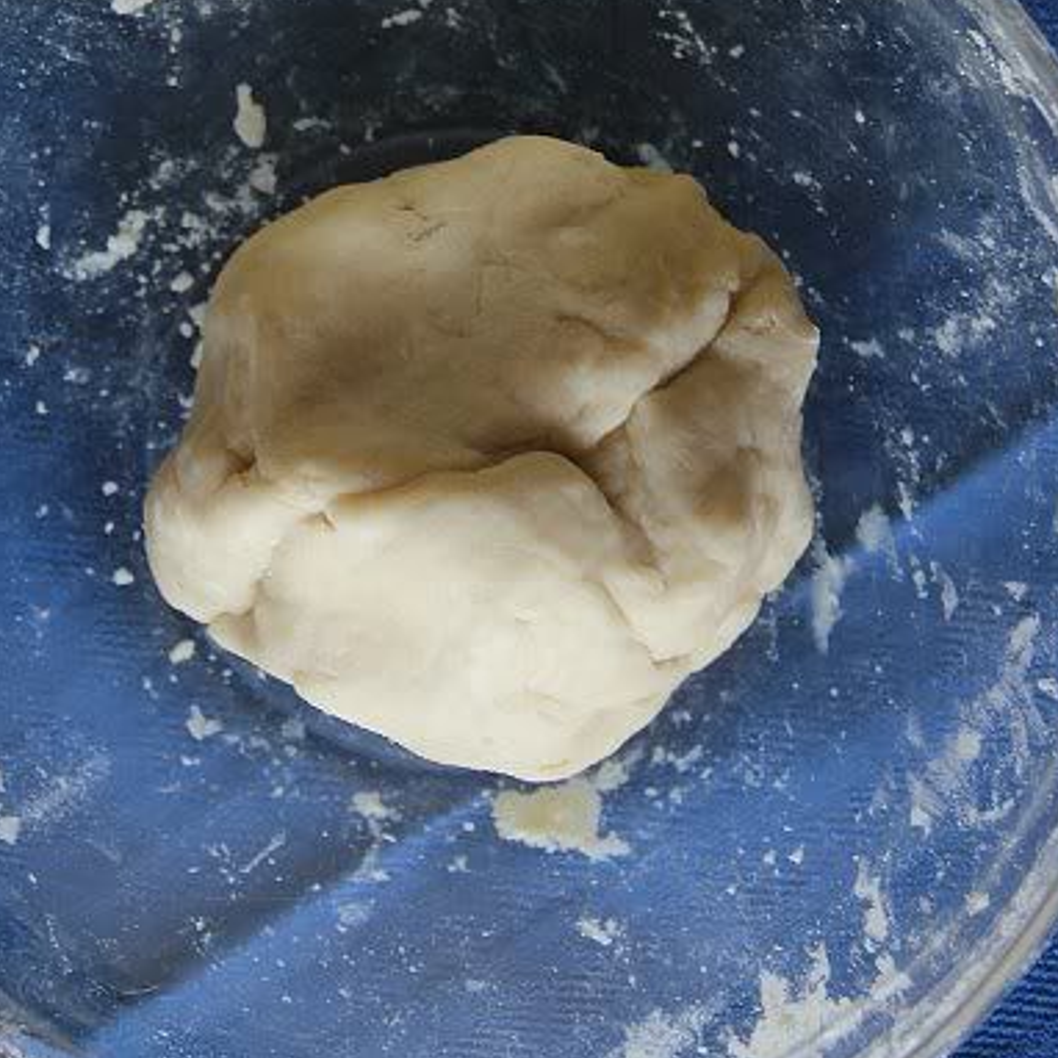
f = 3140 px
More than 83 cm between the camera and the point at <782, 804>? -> no
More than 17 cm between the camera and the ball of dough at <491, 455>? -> yes
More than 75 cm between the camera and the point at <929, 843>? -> no
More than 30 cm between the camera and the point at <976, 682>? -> yes
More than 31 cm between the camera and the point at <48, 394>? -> yes
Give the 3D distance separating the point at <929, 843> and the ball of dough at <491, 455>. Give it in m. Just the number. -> 0.090
